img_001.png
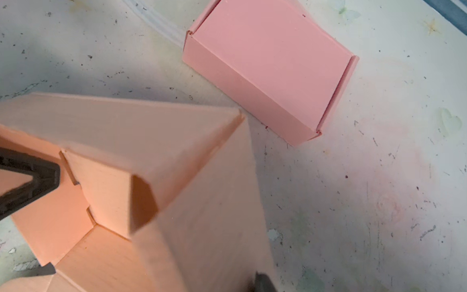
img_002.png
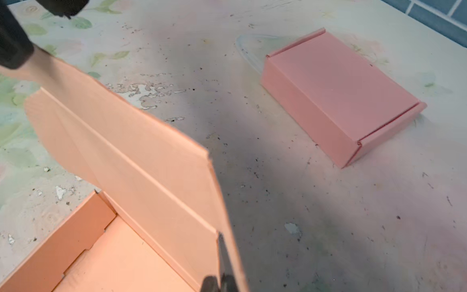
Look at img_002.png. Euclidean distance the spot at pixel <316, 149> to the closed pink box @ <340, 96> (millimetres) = 60
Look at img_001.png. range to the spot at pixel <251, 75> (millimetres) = 251
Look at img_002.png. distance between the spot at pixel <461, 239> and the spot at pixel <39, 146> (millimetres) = 449
